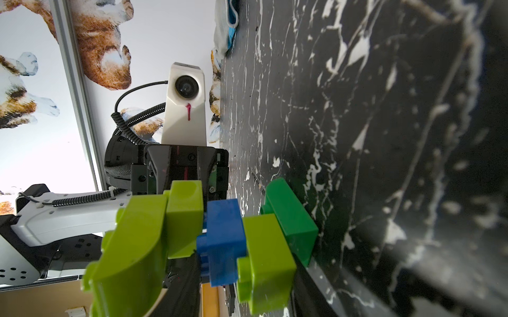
If the gripper heads right from where it is now, is it moving away from the blue brick near column 221, row 246? Write 1 for yes and 0 for no.
Answer: 1
Is the gap between the gripper fingertips and the lime green lego brick near column 267, row 269 larger than 6 cm, measured in a straight line? Write 1 for yes and 0 for no.
Answer: 0
